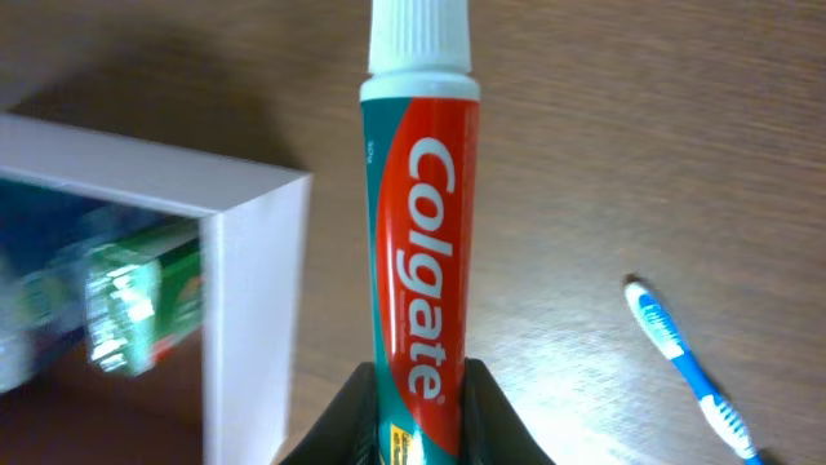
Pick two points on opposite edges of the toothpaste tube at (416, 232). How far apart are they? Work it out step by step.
Physical span ≈ 1.7 cm
Opposite edges: (369, 232), (470, 232)
Apparent span = 470 - 369 = 101 px
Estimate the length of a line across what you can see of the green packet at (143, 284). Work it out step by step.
Physical span ≈ 6.0 cm
Opposite edges: (142, 230), (146, 369)
Apparent span = sqrt((146 - 142)^2 + (369 - 230)^2) = 139 px
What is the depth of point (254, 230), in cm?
17.5
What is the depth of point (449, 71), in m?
0.064
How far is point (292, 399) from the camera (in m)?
0.280
